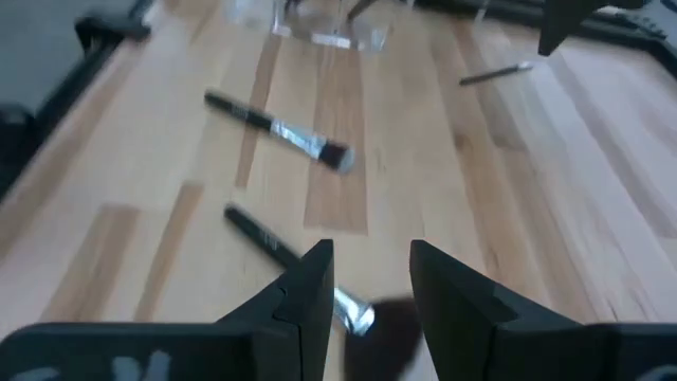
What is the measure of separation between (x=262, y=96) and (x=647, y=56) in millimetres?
616

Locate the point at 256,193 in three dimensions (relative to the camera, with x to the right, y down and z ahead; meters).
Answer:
(-0.059, 0.000, 0.245)

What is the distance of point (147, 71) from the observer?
29.9cm

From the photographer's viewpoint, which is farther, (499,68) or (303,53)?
(499,68)

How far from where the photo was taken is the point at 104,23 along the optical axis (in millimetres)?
314

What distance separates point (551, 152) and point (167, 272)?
1.161 feet

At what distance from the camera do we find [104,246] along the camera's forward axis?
202 millimetres

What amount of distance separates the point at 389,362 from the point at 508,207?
16.7 cm

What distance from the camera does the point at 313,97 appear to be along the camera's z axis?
32.1 centimetres

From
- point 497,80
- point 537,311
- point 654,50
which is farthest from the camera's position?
point 654,50

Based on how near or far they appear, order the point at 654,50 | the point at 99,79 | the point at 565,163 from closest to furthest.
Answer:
1. the point at 99,79
2. the point at 565,163
3. the point at 654,50

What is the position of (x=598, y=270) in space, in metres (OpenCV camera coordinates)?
(0.199, 0.060, 0.263)

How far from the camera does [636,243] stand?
0.288 metres

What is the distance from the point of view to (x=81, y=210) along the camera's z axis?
0.212 m

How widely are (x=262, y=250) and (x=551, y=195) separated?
0.255 metres

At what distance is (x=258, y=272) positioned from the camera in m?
0.210

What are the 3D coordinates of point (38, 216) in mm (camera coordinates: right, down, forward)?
(-181, 14, 205)

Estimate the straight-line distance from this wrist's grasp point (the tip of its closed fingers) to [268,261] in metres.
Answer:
0.123

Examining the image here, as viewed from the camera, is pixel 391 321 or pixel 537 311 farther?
pixel 391 321

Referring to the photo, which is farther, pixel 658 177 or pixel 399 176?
pixel 658 177

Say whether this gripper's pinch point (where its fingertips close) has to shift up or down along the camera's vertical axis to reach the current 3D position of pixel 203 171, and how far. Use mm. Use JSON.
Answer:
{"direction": "up", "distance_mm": 33}

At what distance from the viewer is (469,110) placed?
35.8 cm

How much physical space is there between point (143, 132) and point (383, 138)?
0.193 meters

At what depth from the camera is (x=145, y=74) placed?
0.975 ft

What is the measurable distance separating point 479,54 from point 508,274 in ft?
1.015

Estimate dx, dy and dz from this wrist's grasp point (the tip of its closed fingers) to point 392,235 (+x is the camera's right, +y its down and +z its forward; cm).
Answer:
(2.8, 1.2, 13.7)

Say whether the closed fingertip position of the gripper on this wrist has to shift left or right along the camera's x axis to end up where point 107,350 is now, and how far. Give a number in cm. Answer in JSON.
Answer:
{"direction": "left", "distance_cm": 3.5}
